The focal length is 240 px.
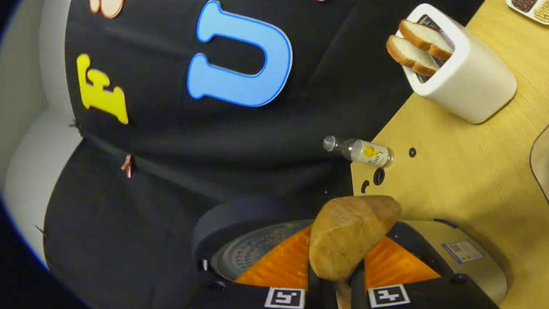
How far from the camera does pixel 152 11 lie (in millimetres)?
520

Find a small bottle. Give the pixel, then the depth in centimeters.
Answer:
(364, 150), 56.9 centimeters

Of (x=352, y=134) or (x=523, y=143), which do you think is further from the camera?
(x=352, y=134)

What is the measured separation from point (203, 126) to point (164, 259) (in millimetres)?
665

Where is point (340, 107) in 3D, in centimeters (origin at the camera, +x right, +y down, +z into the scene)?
(19.8, -16.0, 66.4)

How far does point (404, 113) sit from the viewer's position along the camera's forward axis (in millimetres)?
571

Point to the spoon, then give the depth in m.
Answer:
(347, 235), 0.090 m

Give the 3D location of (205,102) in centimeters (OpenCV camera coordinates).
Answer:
(-23.5, -18.2, 73.6)

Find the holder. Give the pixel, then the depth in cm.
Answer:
[465, 65], 21.4 cm

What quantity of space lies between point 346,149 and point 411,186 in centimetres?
19.9

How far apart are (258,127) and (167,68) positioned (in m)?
0.386

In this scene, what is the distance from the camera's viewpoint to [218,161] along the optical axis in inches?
35.74

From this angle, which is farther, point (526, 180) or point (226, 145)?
point (226, 145)

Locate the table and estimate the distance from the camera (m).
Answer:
(491, 174), 0.273 m

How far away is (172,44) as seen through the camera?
601 millimetres

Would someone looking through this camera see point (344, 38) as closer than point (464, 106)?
No

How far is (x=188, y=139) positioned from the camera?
2.843ft

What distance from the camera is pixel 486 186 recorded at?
0.280 meters

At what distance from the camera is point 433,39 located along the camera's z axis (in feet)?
0.832

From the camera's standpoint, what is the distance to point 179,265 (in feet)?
2.671

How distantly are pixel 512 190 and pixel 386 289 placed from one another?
366mm
